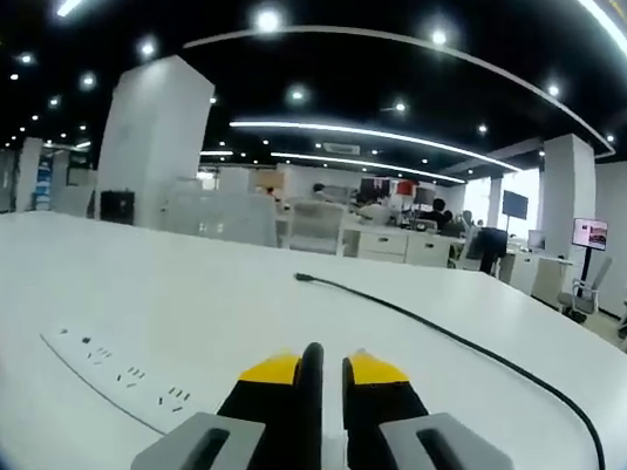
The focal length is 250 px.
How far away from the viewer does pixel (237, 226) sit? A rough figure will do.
94 cm.
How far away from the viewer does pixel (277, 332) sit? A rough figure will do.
26 cm.
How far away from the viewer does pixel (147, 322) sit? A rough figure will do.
21 cm.
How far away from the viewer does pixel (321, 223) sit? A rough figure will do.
194 cm.
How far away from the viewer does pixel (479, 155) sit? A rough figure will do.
432 cm.
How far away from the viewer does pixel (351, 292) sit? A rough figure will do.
42 cm.
